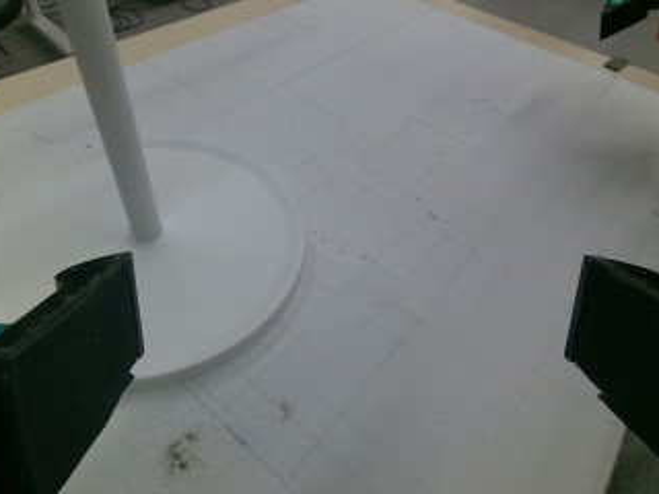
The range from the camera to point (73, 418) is 6.5 centimetres.
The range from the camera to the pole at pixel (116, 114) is 21.9 centimetres.
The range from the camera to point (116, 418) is 21.3 centimetres.
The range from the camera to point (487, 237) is 34.2 centimetres.
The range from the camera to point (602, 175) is 41.9 centimetres.
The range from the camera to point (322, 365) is 25.0 centimetres.
